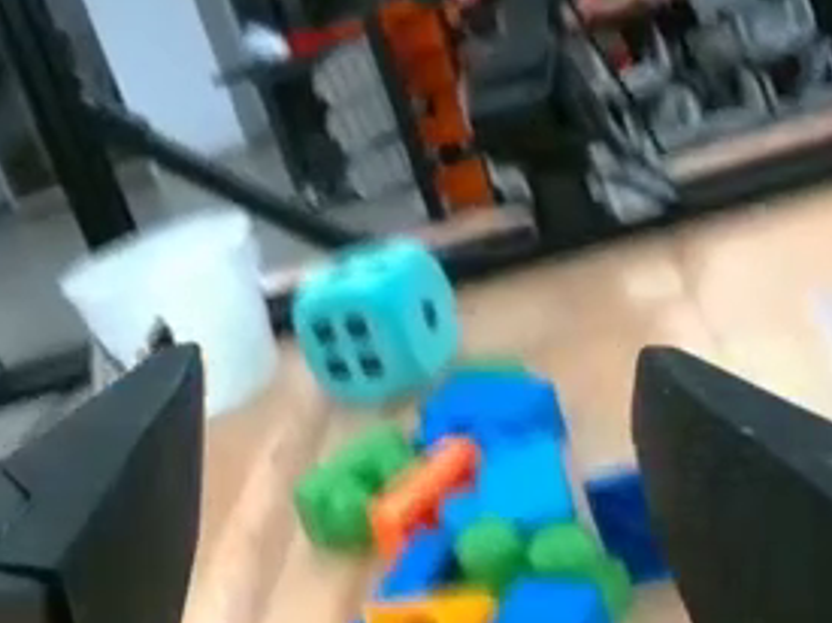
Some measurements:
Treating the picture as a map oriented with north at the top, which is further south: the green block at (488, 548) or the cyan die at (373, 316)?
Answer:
the green block
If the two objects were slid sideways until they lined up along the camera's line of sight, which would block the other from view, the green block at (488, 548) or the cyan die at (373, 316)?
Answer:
the green block
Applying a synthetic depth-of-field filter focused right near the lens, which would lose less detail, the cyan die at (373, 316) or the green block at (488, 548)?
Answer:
the green block
